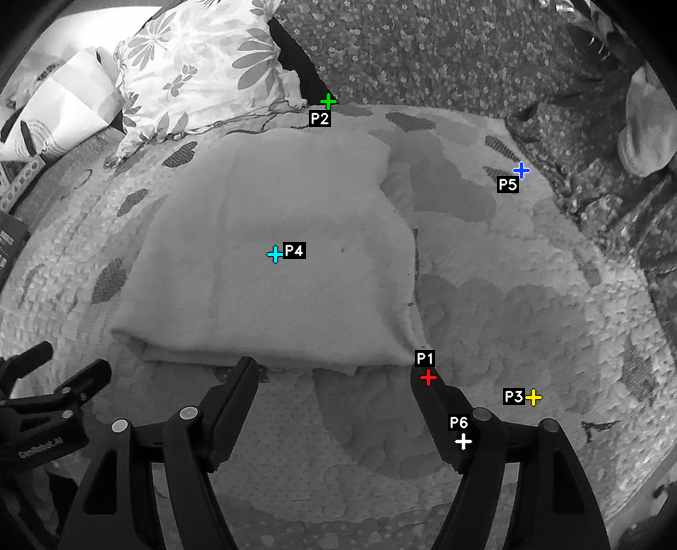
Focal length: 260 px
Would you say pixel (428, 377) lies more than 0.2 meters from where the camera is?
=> no
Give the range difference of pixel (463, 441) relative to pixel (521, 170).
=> Estimated -0.24 meters.
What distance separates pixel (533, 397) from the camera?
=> 0.13 meters from the camera.
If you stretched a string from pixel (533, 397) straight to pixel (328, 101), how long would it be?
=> Somewhere around 0.60 meters.
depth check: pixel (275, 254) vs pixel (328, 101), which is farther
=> That's pixel (328, 101).
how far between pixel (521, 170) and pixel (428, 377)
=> Around 0.41 meters.
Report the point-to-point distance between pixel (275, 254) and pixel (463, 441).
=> Around 0.14 meters, point to point.
